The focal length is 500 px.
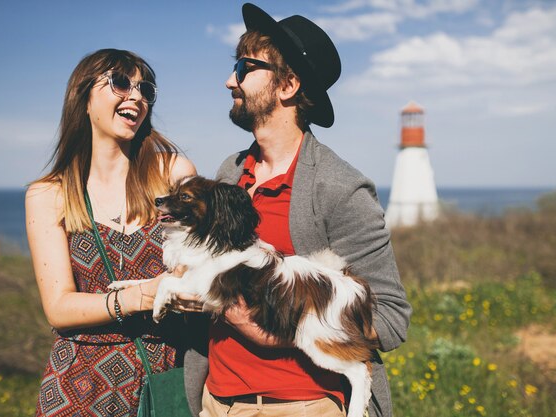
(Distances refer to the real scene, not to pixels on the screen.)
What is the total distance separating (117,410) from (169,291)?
72 cm

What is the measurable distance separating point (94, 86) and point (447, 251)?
1133 cm

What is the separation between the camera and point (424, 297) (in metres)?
9.76

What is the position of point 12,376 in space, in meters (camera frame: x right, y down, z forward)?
(-3.59, 2.27, 6.74)

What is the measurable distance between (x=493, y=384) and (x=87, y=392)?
14.2ft

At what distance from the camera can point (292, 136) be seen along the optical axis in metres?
2.85

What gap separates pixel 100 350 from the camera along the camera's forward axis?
8.99 feet

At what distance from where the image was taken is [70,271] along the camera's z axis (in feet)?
9.13

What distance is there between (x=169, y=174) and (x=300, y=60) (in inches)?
43.6

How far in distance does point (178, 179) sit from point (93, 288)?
81 cm

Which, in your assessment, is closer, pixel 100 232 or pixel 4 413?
pixel 100 232

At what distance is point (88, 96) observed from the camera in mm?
3062

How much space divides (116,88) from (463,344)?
6109mm

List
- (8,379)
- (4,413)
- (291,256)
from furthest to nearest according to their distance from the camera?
(8,379) > (4,413) > (291,256)

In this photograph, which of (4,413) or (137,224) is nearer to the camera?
(137,224)

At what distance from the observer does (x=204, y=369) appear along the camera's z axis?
2.76 meters

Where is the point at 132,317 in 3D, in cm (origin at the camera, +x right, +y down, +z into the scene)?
(-82, 61, 280)

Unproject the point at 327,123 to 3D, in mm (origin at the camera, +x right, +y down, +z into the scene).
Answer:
(302, -519, 3017)

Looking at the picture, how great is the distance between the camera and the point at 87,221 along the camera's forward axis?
2.83 m

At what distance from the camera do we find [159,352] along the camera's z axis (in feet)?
9.11

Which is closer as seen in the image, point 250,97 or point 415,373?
point 250,97

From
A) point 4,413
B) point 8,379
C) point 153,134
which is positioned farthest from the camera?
point 8,379

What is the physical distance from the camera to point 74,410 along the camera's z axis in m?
2.63
